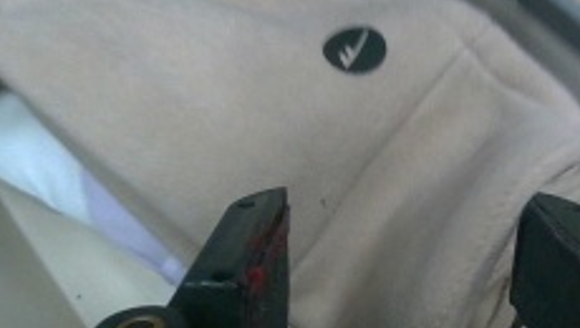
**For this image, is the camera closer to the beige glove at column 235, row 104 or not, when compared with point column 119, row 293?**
yes

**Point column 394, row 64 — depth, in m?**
0.135 meters, roughly.

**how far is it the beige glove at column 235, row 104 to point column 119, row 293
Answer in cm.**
Around 12.6 centimeters.

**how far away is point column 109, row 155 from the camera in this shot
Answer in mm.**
Maybe 134 millimeters.

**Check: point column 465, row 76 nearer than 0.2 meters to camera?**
yes

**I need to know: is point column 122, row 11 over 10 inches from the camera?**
no

